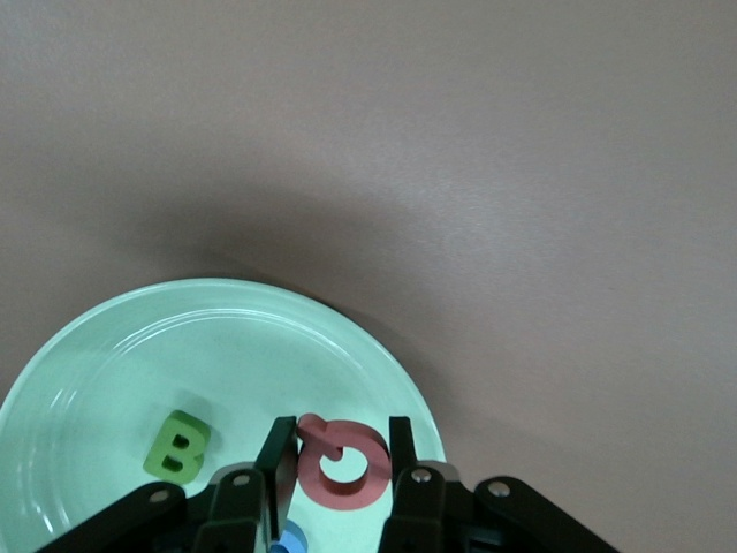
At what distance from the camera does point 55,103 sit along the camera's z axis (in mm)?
187

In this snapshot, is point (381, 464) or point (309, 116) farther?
point (309, 116)

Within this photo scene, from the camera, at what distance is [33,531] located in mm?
200

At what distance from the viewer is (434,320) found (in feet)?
0.679

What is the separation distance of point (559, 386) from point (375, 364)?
0.091 metres

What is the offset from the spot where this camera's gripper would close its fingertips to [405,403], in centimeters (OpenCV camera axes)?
(2.6, -0.4, 3.3)

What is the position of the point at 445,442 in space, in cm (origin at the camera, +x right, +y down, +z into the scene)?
(3.6, 8.0, 21.7)

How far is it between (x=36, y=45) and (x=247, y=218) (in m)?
0.110

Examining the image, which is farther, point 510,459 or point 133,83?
point 510,459

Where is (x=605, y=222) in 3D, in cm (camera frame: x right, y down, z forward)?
(10.7, -2.5, 20.2)

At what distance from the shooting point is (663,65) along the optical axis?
0.629 feet

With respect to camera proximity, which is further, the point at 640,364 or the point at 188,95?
the point at 640,364

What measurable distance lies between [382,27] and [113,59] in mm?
114

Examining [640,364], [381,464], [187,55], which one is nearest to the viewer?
[381,464]

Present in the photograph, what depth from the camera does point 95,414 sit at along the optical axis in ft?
0.669

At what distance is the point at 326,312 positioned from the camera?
18.7 centimetres

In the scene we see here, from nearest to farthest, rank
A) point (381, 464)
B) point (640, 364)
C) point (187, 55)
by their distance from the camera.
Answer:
point (381, 464) < point (187, 55) < point (640, 364)

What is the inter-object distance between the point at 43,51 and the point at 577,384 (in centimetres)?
27.9

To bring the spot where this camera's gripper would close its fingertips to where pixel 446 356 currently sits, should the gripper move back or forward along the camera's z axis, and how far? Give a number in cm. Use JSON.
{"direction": "forward", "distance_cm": 4.6}

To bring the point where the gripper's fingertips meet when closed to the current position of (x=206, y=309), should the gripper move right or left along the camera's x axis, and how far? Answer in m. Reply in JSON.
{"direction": "left", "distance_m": 0.062}

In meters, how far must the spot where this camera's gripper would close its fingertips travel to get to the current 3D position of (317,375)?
0.047

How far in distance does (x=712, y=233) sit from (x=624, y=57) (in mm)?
90

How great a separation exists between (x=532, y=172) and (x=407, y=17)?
0.085 meters

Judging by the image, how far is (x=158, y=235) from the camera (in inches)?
7.76

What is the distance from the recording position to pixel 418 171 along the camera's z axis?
196 millimetres

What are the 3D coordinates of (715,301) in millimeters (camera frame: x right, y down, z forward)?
(163, 11, 209)

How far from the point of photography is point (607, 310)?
0.684 ft
